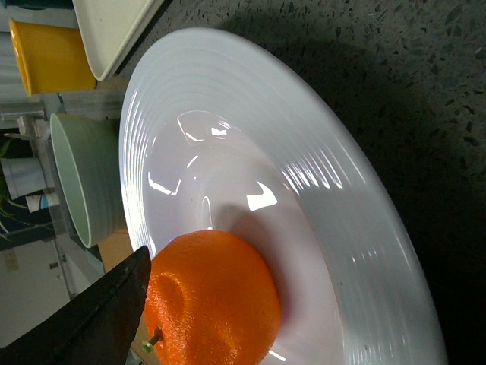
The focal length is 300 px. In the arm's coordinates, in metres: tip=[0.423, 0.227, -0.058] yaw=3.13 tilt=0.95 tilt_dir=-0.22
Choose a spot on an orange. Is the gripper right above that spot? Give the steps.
Orange: pixel (213, 312)
Spot straight below the gripper: (328, 228)
Offset right in the image: about -0.020 m
Offset up in the image: about -0.034 m
Image right, in the arm's axes = (cos(yaw), sin(yaw)) = (cos(3.13), sin(3.13)) = (-1.000, 0.012)
Image up, in the arm's axes = (-sin(yaw), cos(yaw)) = (-0.012, -1.000)
Move = offset right * image right + offset up * image up = -0.020 * (-1.000, 0.012) + (-0.034) * (-0.012, -1.000) = (0.020, 0.034) m
Goal = tip + move = (0.423, 0.227) + (0.020, 0.034) = (0.443, 0.261) m
Length of the move = sqrt(0.020^2 + 0.034^2) = 0.039 m
Lined up (within 0.02 m)? 0.039 >= 0.02, so no
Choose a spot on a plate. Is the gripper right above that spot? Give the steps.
Plate: pixel (231, 146)
Spot straight below the gripper: (328, 228)
Offset right in the image: about -0.054 m
Offset up in the image: about 0.023 m
Image right, in the arm's axes = (cos(yaw), sin(yaw)) = (cos(3.13), sin(3.13)) = (-1.000, 0.012)
Image up, in the arm's axes = (-sin(yaw), cos(yaw)) = (-0.012, -1.000)
Move = offset right * image right + offset up * image up = -0.054 * (-1.000, 0.012) + 0.023 * (-0.012, -1.000) = (0.054, -0.024) m
Goal = tip + move = (0.423, 0.227) + (0.054, -0.024) = (0.477, 0.203) m
Length of the move = sqrt(0.054^2 + (-0.024)^2) = 0.059 m
Lined up (within 0.02 m)? 0.059 >= 0.02, so no
